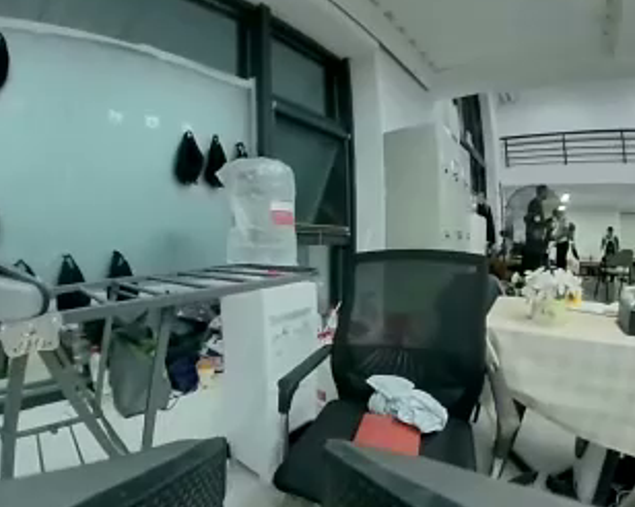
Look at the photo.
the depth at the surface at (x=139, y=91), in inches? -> 50.3 in
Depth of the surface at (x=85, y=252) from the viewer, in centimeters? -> 110.0 cm
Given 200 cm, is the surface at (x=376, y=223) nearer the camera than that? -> no
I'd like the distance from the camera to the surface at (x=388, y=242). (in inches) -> 92.1 in
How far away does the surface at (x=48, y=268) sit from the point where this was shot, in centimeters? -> 97.4 cm
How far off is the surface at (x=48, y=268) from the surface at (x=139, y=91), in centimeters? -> 92.3 cm
